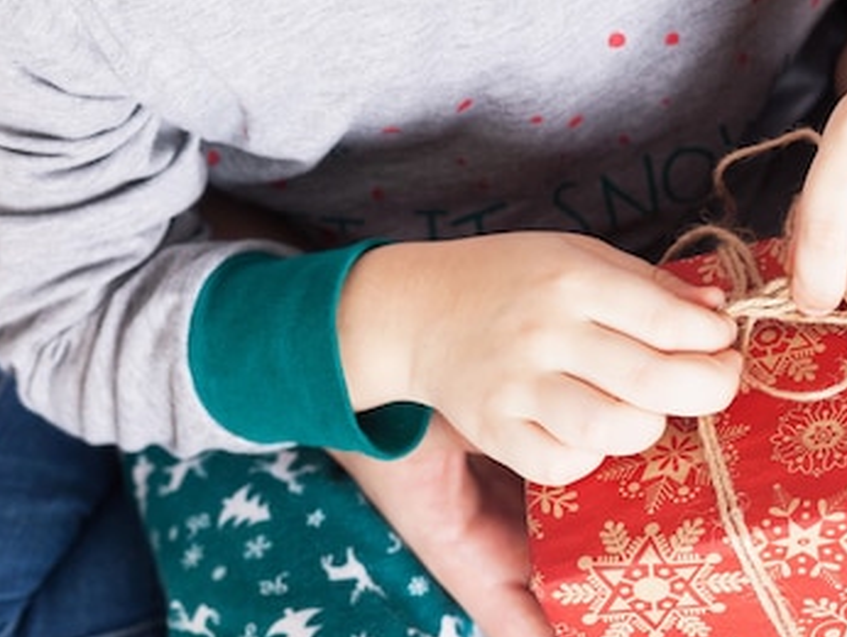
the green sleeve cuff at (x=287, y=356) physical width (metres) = 0.06
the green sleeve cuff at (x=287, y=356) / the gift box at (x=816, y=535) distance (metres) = 0.16
